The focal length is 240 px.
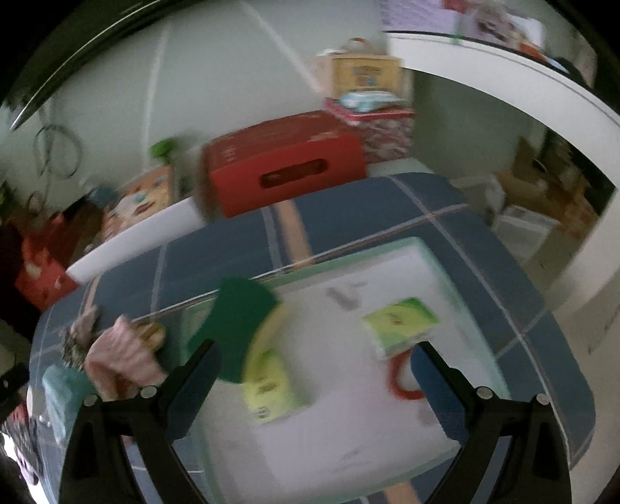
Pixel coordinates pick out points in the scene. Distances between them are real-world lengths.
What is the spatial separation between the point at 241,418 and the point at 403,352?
0.175 m

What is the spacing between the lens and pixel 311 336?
24.7 centimetres

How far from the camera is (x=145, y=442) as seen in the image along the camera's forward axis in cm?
4.0

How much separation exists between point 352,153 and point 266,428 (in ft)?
1.699

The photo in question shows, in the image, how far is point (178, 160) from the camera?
56.3 centimetres

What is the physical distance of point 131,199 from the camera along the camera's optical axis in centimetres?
44.1

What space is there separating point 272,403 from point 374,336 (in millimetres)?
110

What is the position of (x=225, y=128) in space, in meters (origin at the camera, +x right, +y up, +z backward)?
(-0.251, 0.415, -0.556)

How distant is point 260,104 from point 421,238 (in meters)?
0.571

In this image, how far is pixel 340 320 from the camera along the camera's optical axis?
25.4cm

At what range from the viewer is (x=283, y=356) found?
9.34 inches

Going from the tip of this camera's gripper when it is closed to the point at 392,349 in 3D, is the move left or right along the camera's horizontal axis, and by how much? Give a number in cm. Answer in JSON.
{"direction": "right", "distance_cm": 6.9}

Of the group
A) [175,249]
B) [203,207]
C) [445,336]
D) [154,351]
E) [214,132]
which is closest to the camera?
[445,336]

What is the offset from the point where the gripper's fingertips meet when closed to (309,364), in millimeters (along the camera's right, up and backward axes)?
(-5, -55, -101)

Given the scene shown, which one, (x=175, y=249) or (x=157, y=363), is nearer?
(x=157, y=363)

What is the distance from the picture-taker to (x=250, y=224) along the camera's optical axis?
0.371 meters

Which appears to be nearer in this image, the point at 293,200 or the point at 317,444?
the point at 317,444

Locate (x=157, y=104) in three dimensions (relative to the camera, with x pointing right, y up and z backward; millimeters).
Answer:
(-423, 460, -417)

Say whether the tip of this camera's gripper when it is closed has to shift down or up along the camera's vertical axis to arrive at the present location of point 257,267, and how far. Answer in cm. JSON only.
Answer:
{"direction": "up", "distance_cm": 4.5}

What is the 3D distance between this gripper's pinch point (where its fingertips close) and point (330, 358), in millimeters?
114

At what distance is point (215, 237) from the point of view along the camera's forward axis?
1.197ft

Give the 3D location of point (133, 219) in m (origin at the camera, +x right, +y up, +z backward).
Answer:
(-0.409, 0.124, -0.419)

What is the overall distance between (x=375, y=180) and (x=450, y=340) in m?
0.307

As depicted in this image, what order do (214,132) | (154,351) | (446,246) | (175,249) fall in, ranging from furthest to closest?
(214,132) → (175,249) → (446,246) → (154,351)

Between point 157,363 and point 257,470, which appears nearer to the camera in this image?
point 257,470

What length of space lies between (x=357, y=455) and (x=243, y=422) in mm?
116

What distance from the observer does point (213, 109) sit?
0.501m
